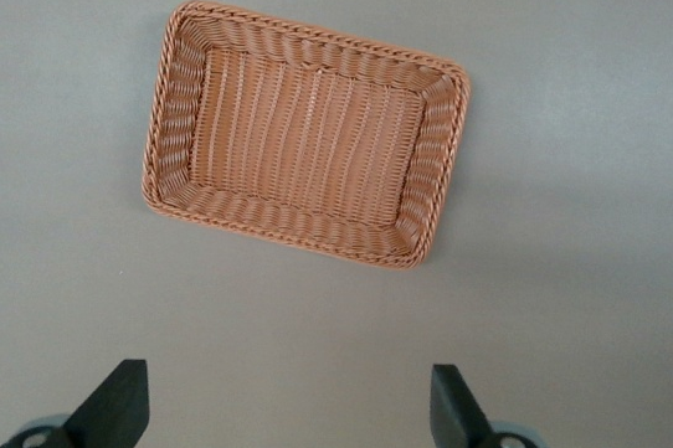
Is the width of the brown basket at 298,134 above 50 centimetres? No.
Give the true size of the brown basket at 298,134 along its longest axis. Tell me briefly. Around 34.5 centimetres long.
